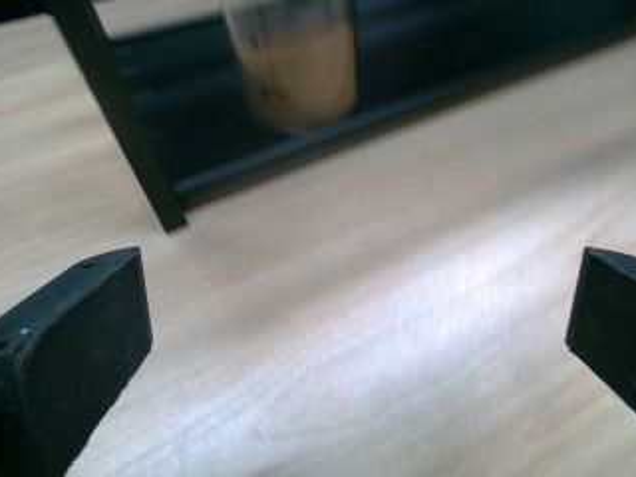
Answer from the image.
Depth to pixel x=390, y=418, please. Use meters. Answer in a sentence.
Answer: Pixel x=390, y=418 sits 0.171 m from the camera.
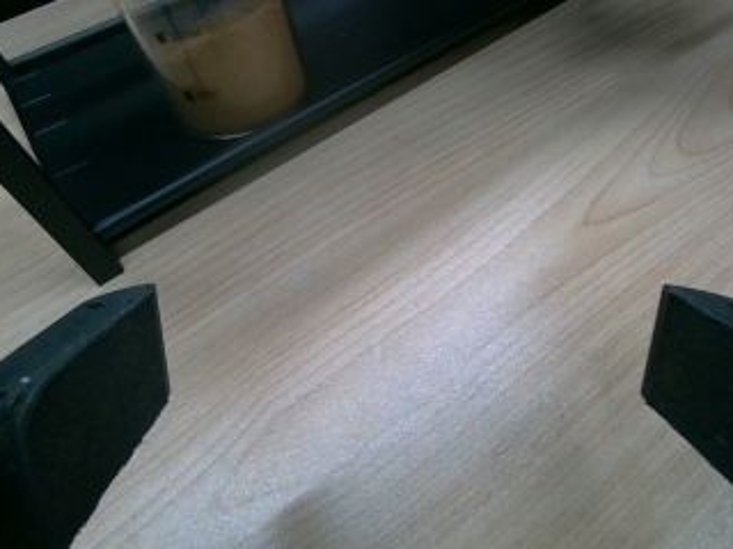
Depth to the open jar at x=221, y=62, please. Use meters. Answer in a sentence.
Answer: The open jar at x=221, y=62 sits 0.232 m from the camera.
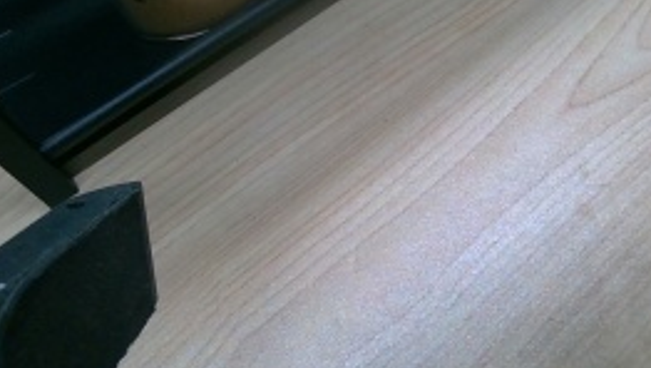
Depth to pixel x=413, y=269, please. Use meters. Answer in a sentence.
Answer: Pixel x=413, y=269 sits 0.167 m from the camera.
